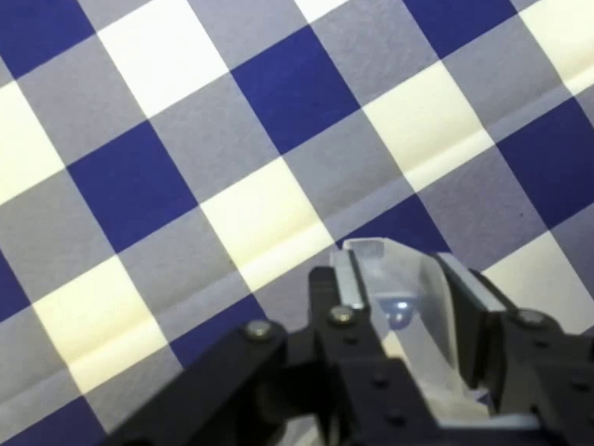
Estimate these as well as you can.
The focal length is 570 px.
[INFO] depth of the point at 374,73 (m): 0.25
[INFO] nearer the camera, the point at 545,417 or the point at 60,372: point at 545,417
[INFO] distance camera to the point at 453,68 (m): 0.25
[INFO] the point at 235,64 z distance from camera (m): 0.24
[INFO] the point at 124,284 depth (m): 0.24
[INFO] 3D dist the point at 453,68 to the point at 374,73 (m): 0.03
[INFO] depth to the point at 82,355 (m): 0.23
